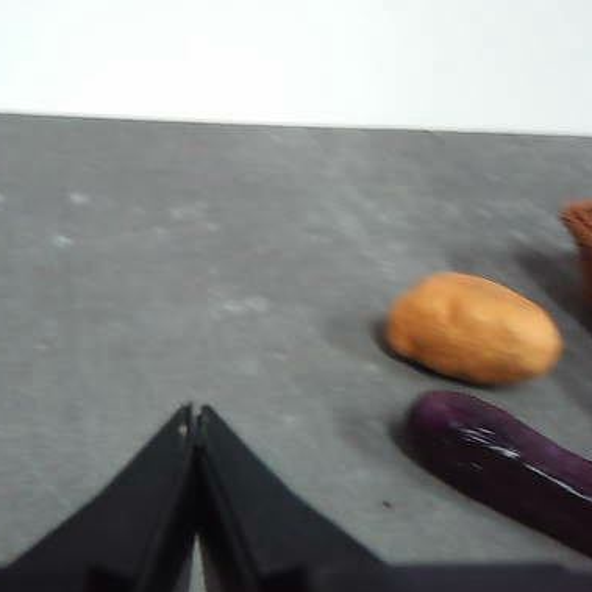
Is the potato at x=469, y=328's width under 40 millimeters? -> No
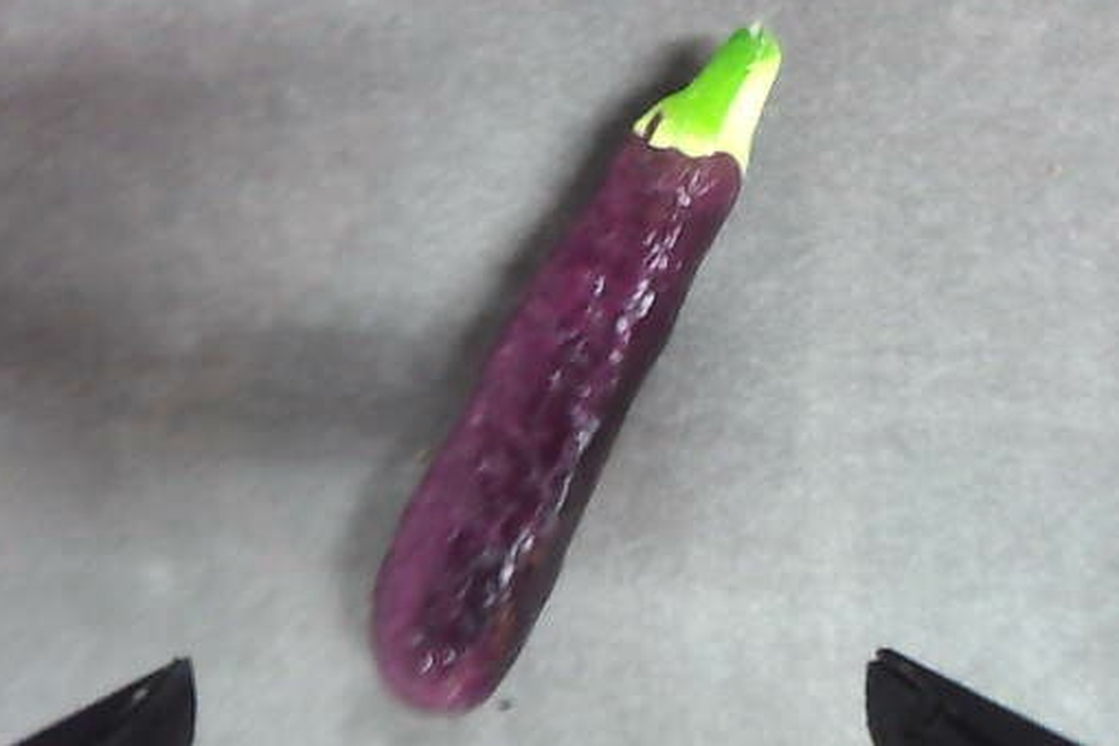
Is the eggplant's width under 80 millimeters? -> Yes
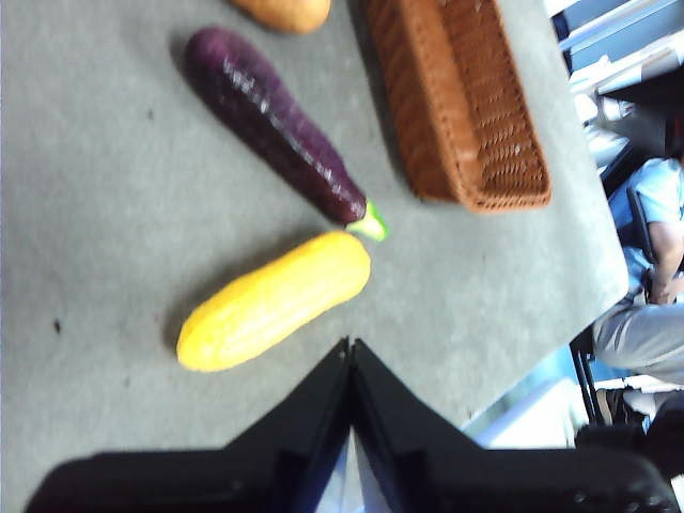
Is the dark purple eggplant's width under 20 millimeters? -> No
